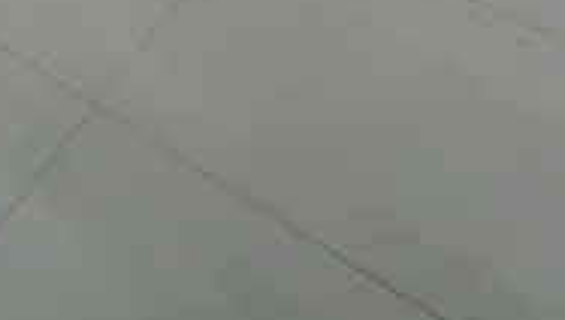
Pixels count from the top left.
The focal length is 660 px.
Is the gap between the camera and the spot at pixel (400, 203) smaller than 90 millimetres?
No.
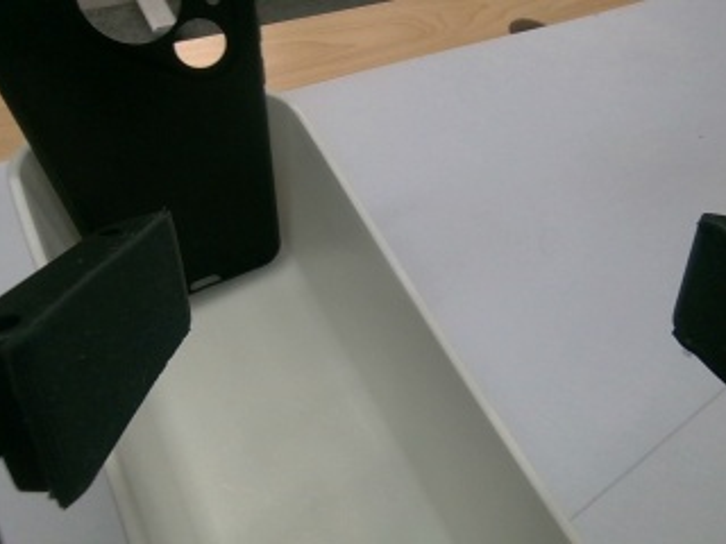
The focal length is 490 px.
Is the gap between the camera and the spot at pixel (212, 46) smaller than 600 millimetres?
Yes.
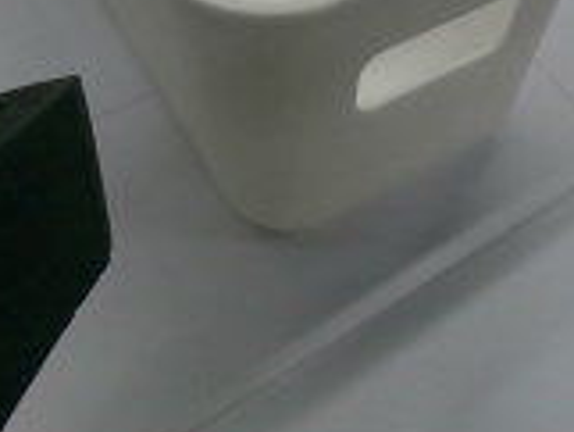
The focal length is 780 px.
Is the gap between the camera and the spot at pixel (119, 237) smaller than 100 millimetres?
No.
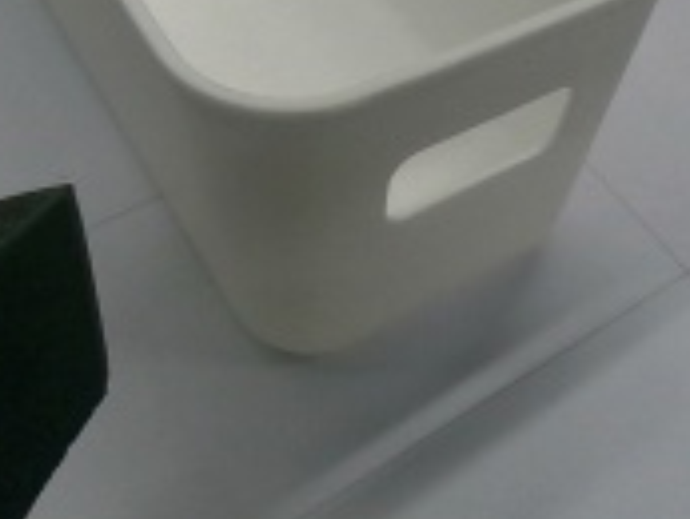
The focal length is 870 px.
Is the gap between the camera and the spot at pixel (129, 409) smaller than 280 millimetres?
Yes.
